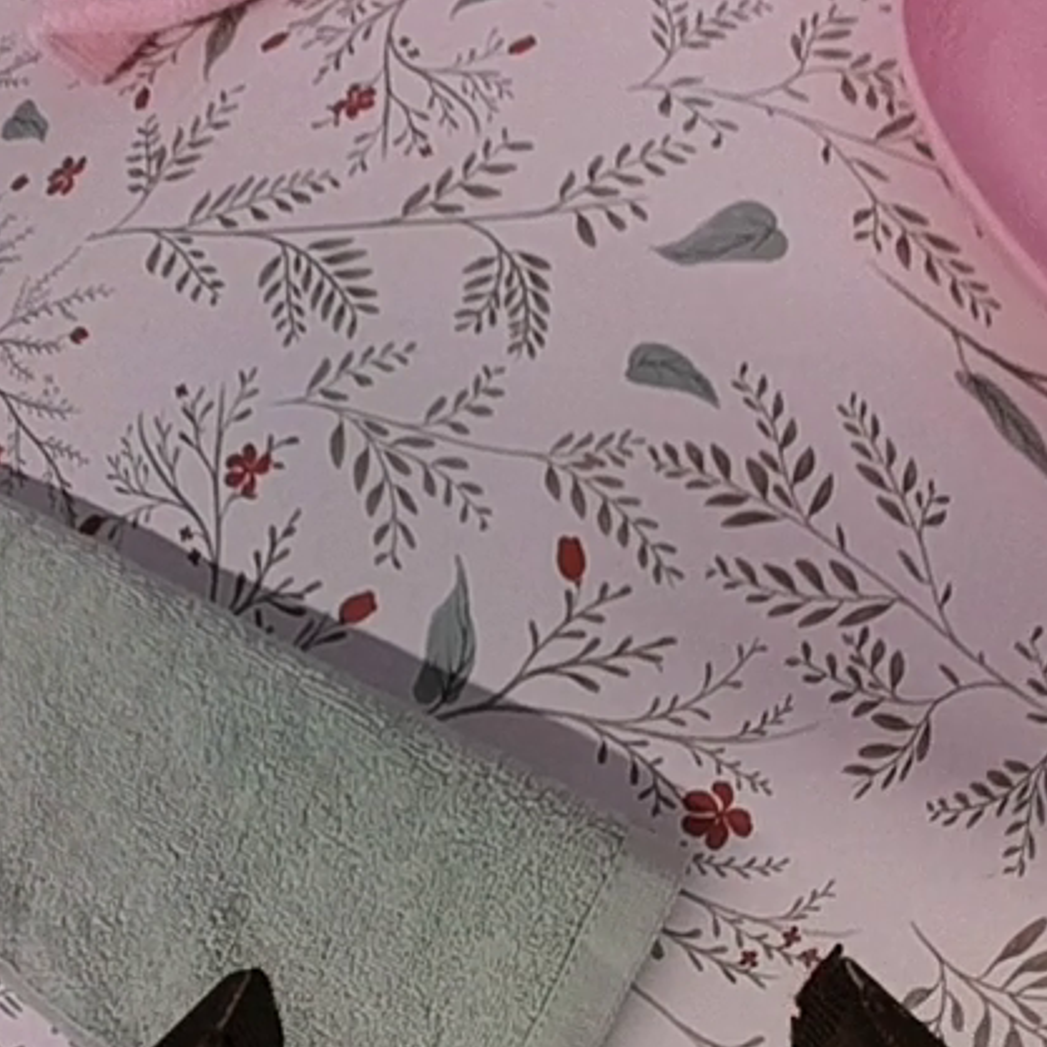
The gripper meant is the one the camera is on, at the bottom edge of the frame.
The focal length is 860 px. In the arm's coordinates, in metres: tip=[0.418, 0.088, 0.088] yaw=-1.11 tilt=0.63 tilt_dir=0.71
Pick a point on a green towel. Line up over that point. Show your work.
Green towel: at (136, 799)
Going straight down, the gripper lands at: (607, 882)
Error right in the image ≈ -0.119 m
Error up in the image ≈ 0.014 m
Image right, in the arm's axes = (cos(yaw), sin(yaw)) = (cos(-1.11), sin(-1.11)) = (0.445, -0.896)
Image up, in the arm's axes = (-sin(yaw), cos(yaw)) = (0.896, 0.445)
Move = error right · image right + error up · image up = -0.119 · (0.445, -0.896) + 0.014 · (0.896, 0.445) = (-0.040, 0.113) m
Goal = tip + move = (0.418, 0.088) + (-0.040, 0.113) = (0.378, 0.201) m
Distance to move = √((-0.040)² + 0.113²) = 0.120 m
Lined up before the move (within 0.02 m)? 0.120 ≥ 0.02, so no
